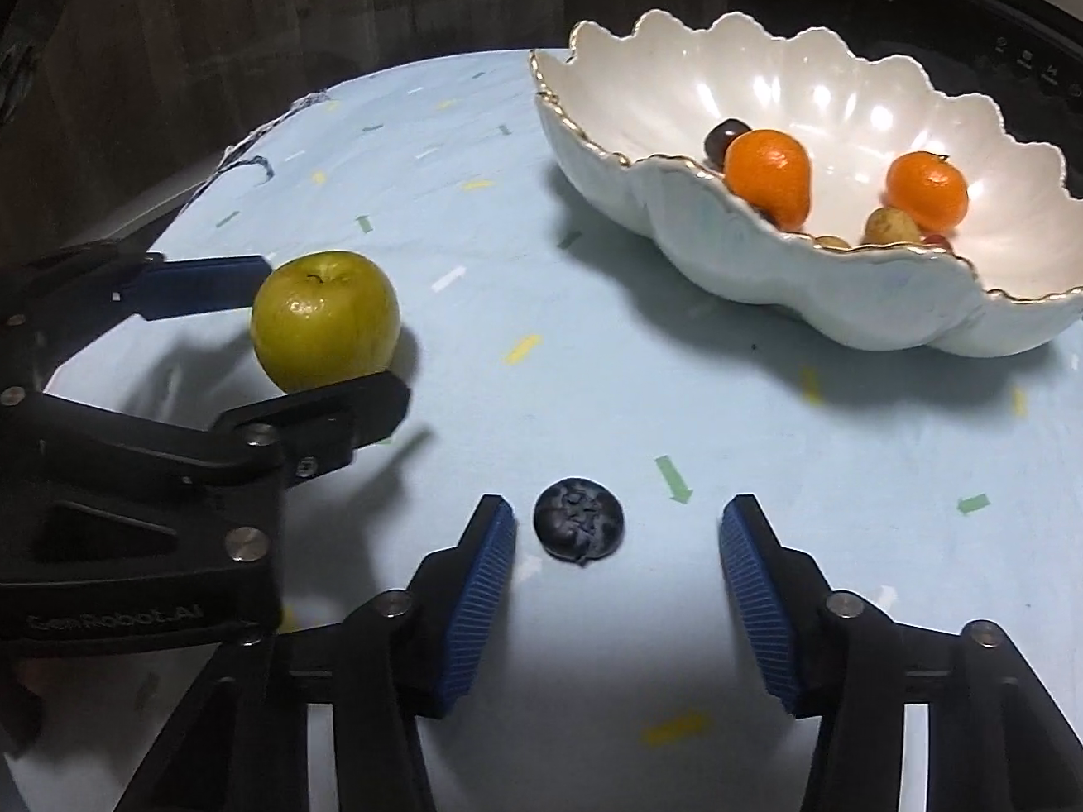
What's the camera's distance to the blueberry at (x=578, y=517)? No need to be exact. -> Roughly 12 centimetres.
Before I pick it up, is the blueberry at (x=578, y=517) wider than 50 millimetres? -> No.
